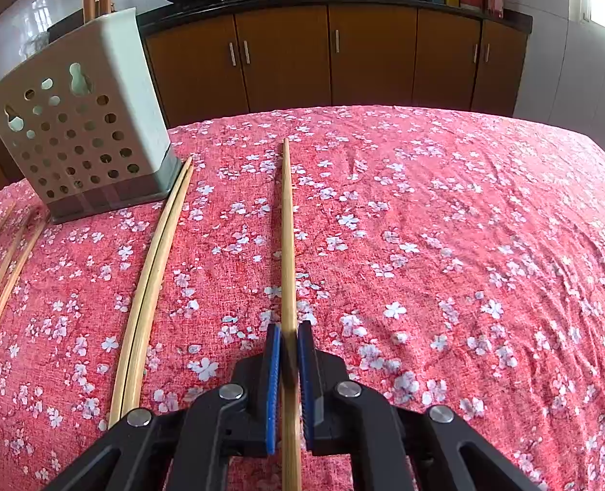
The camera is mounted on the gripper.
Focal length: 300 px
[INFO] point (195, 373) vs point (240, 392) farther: point (195, 373)
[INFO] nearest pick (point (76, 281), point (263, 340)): point (263, 340)
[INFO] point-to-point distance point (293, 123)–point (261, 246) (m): 0.162
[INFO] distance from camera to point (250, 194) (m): 0.203
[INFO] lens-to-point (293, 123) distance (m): 0.277
